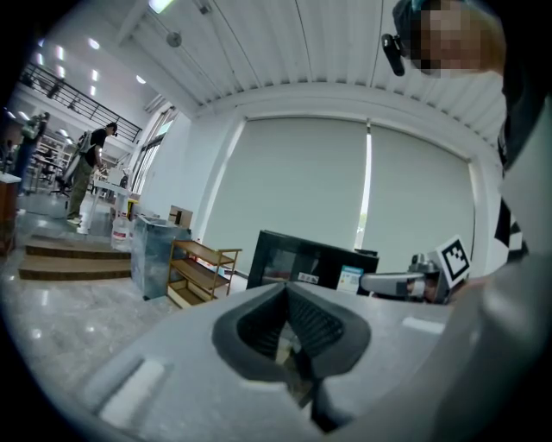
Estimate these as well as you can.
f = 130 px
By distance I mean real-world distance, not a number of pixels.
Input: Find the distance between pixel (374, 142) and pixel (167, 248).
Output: 8.3 feet
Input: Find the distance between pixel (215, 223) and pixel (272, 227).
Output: 2.5 feet
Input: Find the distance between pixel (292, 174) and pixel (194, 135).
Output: 6.1 feet
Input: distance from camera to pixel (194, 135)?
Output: 5.7 feet
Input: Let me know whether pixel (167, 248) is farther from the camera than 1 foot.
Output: Yes
